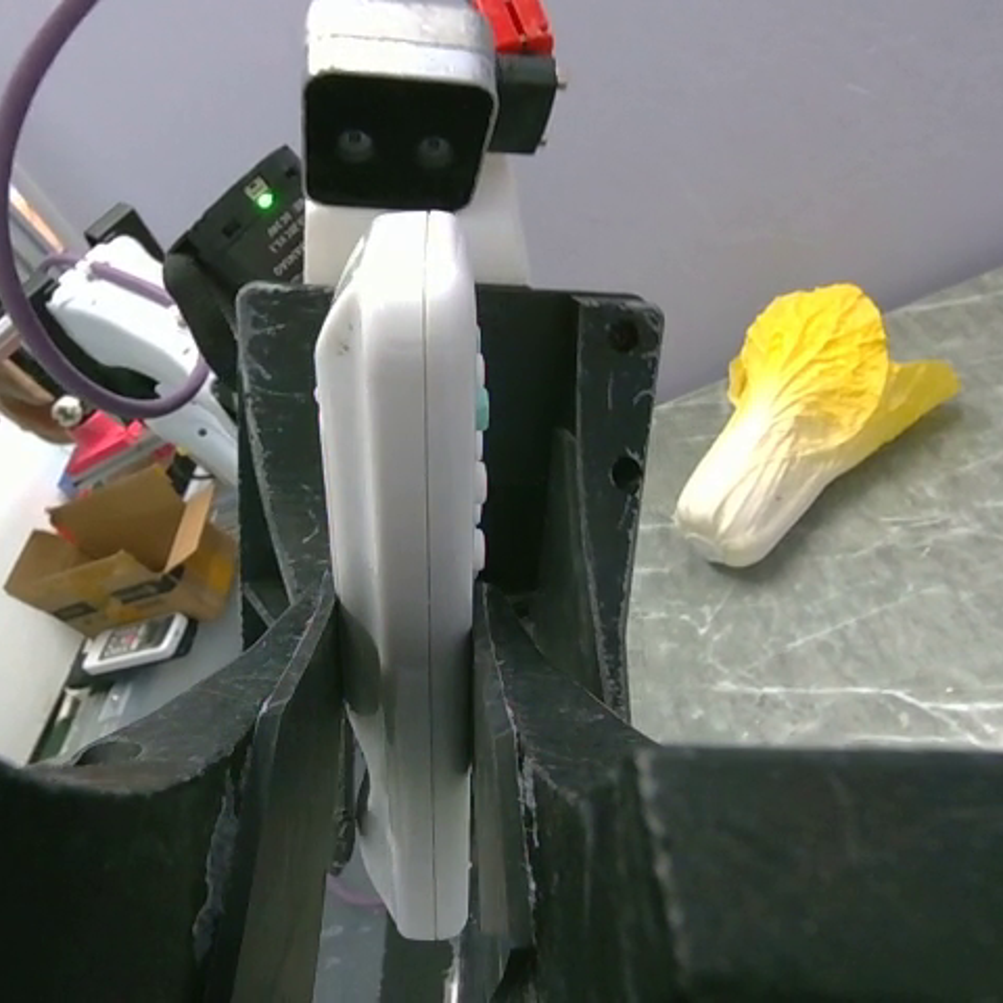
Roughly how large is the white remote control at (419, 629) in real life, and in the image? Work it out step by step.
Physical size ≈ 12.3 cm
Opposite edges: (387, 214), (443, 937)
Size in the image = √((443 − 387)² + (937 − 214)²) = 725 px
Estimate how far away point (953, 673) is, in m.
0.459
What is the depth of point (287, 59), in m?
0.634
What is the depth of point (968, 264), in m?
0.690
